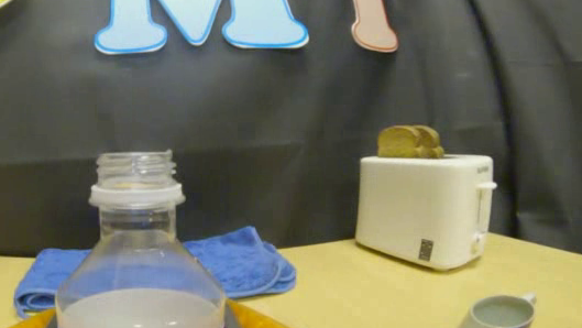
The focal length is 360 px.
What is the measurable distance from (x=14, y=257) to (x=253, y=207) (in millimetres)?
427

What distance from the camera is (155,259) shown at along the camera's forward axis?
0.10m

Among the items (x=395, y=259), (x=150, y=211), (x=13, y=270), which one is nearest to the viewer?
(x=150, y=211)

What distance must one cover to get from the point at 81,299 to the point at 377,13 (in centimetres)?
82.0

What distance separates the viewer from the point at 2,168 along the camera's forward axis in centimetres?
41.2

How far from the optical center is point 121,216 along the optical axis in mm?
101

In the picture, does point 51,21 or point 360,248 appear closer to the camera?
point 51,21

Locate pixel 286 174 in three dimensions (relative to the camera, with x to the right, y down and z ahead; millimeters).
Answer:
(-7, 20, 623)

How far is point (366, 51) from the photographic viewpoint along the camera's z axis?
2.327 feet

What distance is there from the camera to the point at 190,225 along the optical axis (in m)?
0.55

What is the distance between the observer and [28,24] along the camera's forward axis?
16.47 inches

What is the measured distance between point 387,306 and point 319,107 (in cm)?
40.6

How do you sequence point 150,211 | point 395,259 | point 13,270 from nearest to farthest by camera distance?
point 150,211 < point 13,270 < point 395,259

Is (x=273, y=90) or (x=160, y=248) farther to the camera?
(x=273, y=90)

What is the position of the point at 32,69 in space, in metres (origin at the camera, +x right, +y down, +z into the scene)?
(-0.396, -0.178, 0.427)

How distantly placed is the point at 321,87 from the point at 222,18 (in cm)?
22.7

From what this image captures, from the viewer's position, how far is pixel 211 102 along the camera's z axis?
55.7 centimetres

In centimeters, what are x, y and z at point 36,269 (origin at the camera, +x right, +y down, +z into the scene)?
(-31.3, 16.5, 34.8)

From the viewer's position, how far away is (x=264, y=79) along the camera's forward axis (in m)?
0.60

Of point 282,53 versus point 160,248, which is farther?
point 282,53

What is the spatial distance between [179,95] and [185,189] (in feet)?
0.57

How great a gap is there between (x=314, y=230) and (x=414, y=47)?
0.53 m

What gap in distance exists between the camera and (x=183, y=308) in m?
0.10
